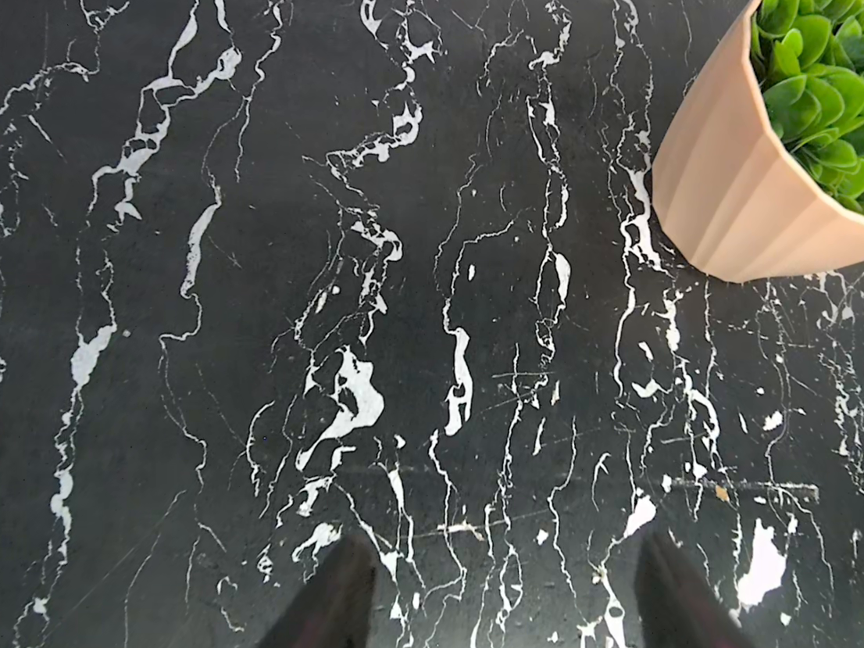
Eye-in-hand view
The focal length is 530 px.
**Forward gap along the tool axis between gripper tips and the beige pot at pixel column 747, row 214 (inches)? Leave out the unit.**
6.4

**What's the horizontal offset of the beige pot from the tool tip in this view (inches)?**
right 4.3

